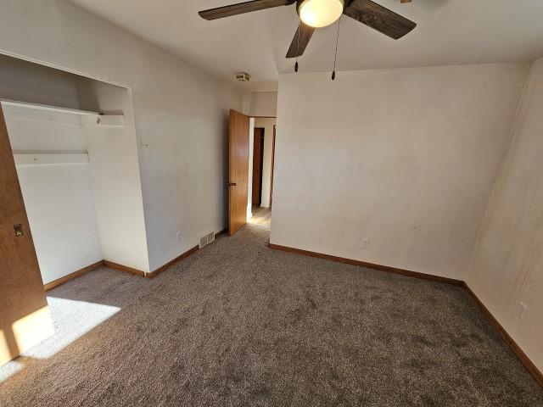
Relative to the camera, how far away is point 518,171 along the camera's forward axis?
2.02 m

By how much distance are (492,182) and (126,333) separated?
3.85 meters

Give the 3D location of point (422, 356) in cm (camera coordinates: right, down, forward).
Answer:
(117, 118, 165)

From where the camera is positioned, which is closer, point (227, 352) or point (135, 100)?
point (227, 352)

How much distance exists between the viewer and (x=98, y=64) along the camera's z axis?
1.75m

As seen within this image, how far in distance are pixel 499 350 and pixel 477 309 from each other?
22.5 inches

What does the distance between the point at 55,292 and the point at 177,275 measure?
1.15 metres

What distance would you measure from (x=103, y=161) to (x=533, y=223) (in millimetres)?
4103

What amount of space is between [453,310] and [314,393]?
5.81 ft

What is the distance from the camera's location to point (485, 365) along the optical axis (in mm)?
1603

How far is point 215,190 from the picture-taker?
11.6ft

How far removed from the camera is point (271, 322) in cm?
191

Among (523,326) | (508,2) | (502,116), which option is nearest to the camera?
(508,2)

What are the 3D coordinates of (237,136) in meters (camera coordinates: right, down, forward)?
(-0.57, -1.12, 3.54)

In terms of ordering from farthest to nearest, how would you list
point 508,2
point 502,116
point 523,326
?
1. point 502,116
2. point 523,326
3. point 508,2

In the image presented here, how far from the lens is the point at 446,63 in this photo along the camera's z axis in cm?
219

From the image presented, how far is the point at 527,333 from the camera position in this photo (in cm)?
167

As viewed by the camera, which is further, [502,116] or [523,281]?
[502,116]

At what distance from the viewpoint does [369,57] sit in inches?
85.2

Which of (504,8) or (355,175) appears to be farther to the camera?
(355,175)

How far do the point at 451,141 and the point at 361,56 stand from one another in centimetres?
136

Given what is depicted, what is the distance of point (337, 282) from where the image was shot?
2.56m

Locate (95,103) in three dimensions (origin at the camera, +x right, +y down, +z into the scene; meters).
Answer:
(-1.80, -1.02, 2.19)
